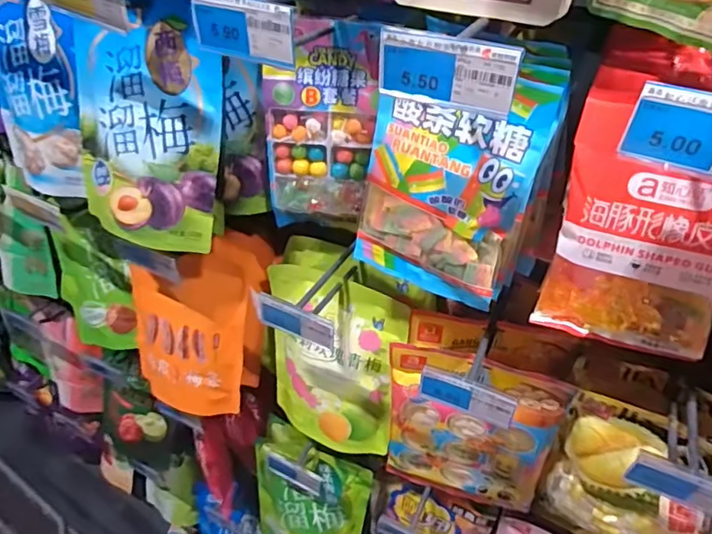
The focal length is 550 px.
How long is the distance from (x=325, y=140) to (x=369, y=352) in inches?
9.92

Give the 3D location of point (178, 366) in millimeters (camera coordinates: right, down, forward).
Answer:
(-233, 129, 710)

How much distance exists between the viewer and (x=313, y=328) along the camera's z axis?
0.52 meters

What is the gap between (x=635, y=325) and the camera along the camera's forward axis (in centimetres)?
41.2

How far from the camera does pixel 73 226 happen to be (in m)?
0.75

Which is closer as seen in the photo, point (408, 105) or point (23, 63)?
point (408, 105)

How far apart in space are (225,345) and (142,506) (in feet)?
2.90

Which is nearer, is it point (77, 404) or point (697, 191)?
point (697, 191)

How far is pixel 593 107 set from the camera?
0.37m

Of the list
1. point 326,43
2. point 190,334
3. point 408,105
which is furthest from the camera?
point 190,334

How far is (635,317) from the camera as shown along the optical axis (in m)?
0.41

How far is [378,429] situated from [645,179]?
0.45 m

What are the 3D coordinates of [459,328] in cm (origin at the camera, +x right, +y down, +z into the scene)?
(11.2, 6.7, 60.3)

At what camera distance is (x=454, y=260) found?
44.5 centimetres

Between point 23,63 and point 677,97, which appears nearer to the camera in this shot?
point 677,97

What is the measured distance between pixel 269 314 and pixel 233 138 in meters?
0.19

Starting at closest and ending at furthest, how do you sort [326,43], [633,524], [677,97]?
[677,97] → [326,43] → [633,524]

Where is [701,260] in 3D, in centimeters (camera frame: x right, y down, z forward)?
(22.6, -0.4, 36.7)

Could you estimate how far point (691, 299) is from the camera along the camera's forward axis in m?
0.39

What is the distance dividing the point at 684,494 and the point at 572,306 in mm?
168

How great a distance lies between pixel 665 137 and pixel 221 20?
0.28m

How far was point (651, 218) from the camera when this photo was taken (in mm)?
368

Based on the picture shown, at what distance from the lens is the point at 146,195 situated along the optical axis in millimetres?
537
